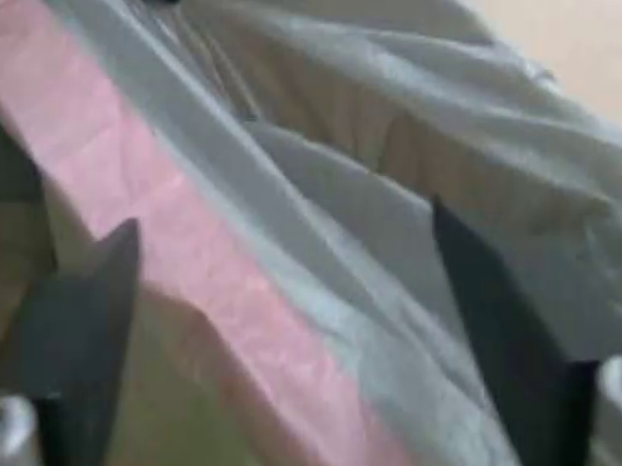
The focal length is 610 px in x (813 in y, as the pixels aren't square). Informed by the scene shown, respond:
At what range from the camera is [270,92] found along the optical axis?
0.238 metres

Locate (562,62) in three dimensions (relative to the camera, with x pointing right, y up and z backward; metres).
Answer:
(0.285, 0.148, -0.729)

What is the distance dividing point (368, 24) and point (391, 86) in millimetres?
27

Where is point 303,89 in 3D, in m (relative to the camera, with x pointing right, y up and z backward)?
(-0.003, 0.040, -0.229)

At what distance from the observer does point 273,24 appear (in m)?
0.229

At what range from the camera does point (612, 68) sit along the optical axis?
699 millimetres

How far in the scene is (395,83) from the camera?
8.06 inches

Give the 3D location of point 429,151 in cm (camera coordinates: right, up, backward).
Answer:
(3.9, 2.1, -20.9)

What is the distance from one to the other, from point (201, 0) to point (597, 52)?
1.934 feet

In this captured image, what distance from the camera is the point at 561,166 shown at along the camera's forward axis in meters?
0.186

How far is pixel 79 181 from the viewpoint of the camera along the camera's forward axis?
0.139m

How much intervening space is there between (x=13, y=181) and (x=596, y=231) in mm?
748

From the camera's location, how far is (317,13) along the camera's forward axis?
0.230m

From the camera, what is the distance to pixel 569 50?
72.8cm

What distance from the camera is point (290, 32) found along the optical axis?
0.226 m
